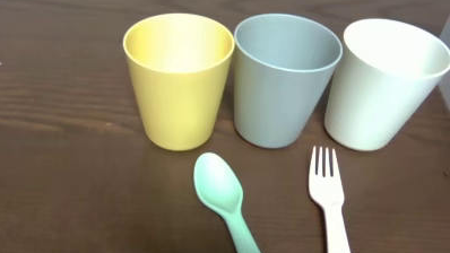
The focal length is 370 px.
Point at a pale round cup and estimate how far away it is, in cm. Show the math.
Pixel: (381, 55)
Endpoints: (374, 149), (404, 23)
Apparent size = √((404 - 374)² + (149 - 23)²) = 130 px
True size ≈ 9.9 cm
Depth = focal length × true size / apparent size = 370 × 9.9 / 130 = 28.2 cm
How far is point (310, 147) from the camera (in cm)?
30.8
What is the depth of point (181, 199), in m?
0.267
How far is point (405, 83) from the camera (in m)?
0.242
